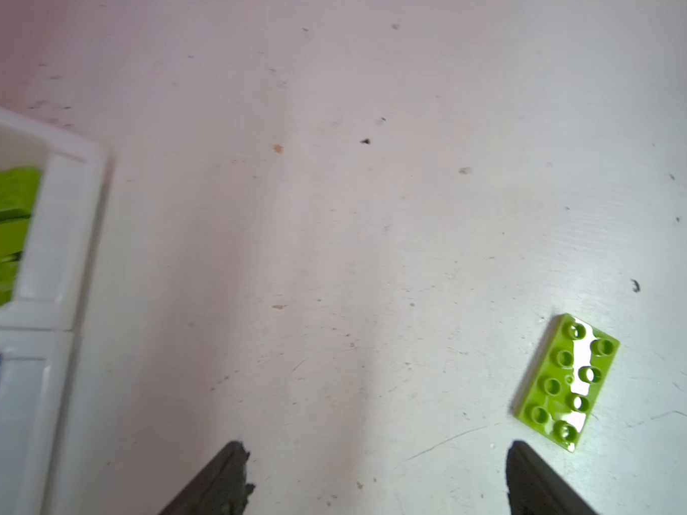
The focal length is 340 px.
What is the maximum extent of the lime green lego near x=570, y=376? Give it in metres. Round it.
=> About 0.06 metres
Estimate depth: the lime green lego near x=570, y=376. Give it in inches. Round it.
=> About 7 inches
